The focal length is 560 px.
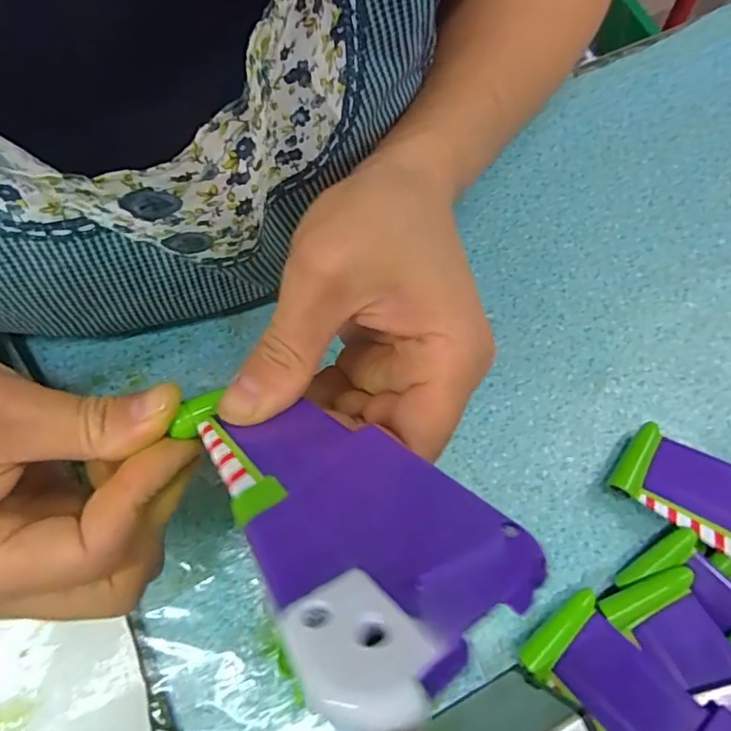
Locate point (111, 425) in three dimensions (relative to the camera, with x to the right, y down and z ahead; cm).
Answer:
(-7.6, 1.8, 17.1)

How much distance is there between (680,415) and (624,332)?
0.157 ft

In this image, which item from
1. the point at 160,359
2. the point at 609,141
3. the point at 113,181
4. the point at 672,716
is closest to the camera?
the point at 113,181

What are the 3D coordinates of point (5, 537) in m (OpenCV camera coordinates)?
(-0.096, 0.045, 0.154)

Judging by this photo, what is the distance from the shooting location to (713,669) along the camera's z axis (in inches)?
8.02

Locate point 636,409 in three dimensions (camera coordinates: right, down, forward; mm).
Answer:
(131, 21, 267)

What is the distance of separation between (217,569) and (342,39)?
213 mm

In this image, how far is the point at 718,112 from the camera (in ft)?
1.09

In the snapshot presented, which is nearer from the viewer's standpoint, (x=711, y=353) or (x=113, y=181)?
(x=113, y=181)

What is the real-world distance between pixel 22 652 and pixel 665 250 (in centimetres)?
35.7

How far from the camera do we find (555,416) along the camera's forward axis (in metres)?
0.27

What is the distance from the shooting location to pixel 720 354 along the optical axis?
0.913 feet

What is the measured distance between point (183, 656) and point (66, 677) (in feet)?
0.15

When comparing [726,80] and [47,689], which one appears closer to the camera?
[47,689]

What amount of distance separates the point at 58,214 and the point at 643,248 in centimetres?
28.4

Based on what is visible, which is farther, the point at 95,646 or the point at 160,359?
the point at 160,359

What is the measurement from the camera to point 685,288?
29.1 centimetres

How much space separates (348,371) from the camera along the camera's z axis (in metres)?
0.21

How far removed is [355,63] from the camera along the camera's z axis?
18.5 cm

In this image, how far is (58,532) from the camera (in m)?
0.16

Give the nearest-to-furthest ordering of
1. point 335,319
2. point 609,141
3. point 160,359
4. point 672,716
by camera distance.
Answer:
point 335,319, point 672,716, point 160,359, point 609,141

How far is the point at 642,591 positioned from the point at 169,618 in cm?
19.2

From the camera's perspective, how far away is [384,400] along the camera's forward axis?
0.18m
